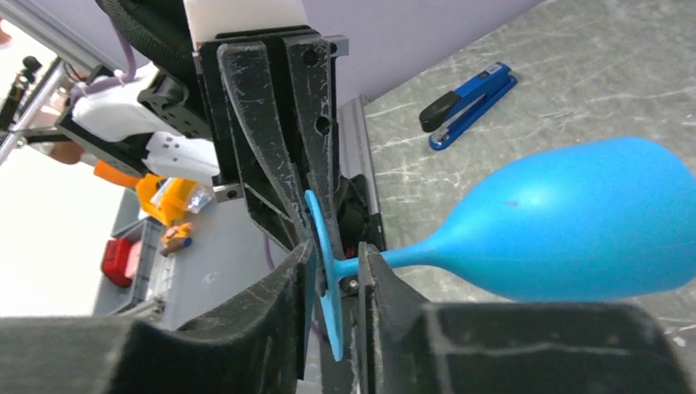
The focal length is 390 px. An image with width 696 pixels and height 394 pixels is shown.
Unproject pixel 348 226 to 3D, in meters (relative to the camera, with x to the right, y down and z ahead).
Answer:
(0.001, 0.042, 0.559)

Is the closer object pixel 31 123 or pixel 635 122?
pixel 635 122

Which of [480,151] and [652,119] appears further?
[480,151]

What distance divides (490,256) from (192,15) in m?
0.178

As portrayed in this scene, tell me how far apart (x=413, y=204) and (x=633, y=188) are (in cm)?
41.0

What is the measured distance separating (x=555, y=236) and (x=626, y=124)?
38.4 cm

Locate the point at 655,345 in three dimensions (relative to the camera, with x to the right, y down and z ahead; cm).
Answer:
(2.6, 1.2, 3.2)

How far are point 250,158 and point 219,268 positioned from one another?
1.949ft

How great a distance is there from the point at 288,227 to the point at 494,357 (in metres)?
0.185

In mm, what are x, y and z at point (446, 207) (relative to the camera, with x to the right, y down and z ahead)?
(132, 15, 528)

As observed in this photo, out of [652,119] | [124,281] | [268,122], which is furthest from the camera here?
[124,281]

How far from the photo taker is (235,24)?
19.5 cm

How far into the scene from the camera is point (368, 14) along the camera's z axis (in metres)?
0.634

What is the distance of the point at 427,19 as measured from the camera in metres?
0.648

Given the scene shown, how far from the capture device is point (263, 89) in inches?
7.36

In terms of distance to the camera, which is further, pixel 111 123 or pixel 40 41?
pixel 40 41

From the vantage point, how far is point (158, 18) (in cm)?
23.5

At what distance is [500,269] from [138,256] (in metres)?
2.632

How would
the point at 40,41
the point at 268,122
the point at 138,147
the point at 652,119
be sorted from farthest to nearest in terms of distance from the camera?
the point at 40,41
the point at 138,147
the point at 652,119
the point at 268,122

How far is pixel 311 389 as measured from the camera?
0.505m

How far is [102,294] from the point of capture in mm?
2433

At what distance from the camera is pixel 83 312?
7.551 ft

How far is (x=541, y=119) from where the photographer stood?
0.512 m
